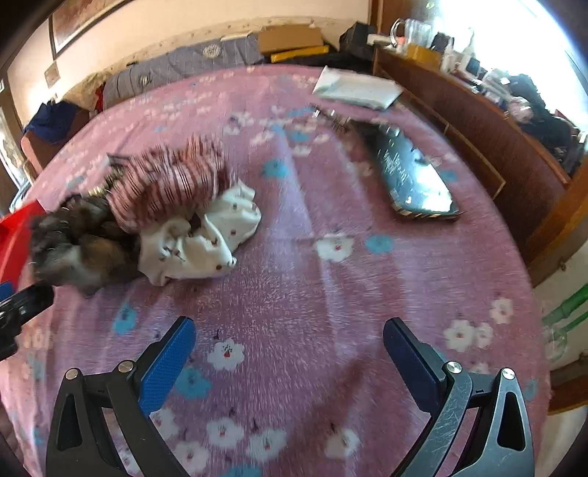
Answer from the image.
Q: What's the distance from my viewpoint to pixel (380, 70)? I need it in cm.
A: 70.3 centimetres
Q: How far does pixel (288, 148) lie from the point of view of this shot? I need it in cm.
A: 21.6 centimetres
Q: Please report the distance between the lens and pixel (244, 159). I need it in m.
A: 0.204 metres
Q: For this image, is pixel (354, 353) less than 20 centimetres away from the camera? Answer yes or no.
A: yes
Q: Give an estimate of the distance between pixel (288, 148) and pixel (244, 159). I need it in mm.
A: 47 millimetres
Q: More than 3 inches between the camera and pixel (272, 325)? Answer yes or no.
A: yes
